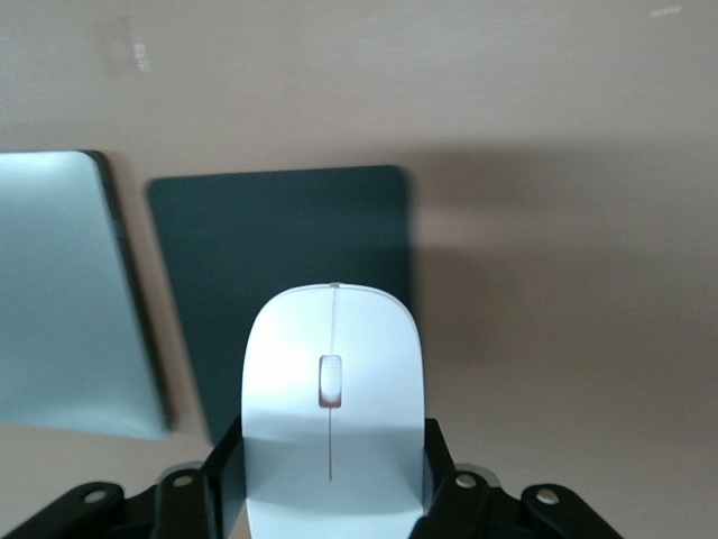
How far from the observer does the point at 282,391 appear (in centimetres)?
13.4

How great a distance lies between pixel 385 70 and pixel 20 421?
0.398 meters

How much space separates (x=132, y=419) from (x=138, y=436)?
0.018m

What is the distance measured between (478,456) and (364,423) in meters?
0.188

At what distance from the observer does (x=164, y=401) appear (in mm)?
318

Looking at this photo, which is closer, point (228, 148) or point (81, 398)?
point (228, 148)

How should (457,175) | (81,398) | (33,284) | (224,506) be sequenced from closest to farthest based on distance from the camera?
(224,506), (457,175), (33,284), (81,398)

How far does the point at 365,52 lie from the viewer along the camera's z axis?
0.209 metres

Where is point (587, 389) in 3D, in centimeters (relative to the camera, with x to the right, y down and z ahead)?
(13.2, 6.7, 25.4)

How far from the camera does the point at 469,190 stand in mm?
224

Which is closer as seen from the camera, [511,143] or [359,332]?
[359,332]

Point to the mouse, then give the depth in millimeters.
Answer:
(332, 394), 133 millimeters

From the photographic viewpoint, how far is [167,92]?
0.774 ft

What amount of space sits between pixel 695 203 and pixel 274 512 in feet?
0.746

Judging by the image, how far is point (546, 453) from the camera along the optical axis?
276 mm

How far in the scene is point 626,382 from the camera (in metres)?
0.247

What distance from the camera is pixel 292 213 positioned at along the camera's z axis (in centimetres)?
24.7

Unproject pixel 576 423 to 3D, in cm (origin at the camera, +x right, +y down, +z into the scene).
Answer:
(13.1, 9.1, 26.4)
